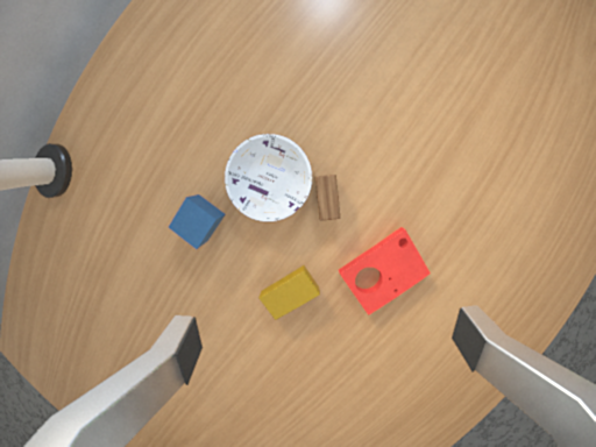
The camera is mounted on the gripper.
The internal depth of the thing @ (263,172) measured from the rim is 0.030 m.
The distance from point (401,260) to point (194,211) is 0.269 m.
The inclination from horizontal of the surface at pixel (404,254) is 0 deg.
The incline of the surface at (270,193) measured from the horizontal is 2 deg.
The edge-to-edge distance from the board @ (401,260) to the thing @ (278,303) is 0.035 m.
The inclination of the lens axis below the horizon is 81 deg.
